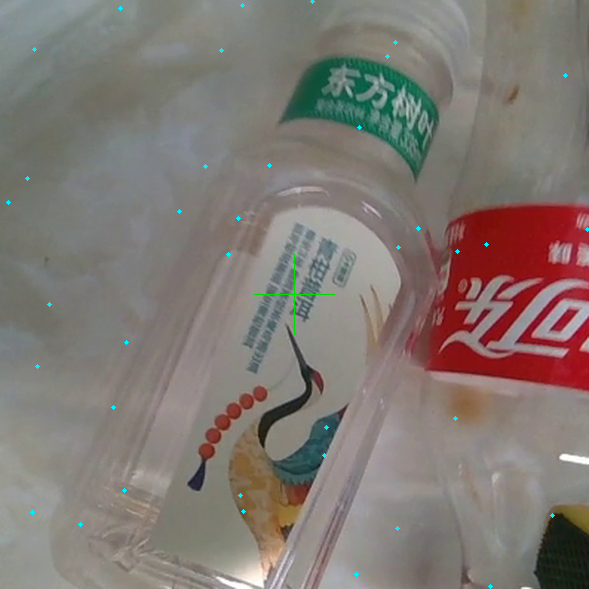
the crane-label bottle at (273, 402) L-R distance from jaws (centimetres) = 0.4 to the right
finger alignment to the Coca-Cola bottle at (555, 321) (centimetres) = 7.6 to the right, then 0.7 up
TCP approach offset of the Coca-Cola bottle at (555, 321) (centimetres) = 6.2
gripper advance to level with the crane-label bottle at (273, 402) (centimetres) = 3.0
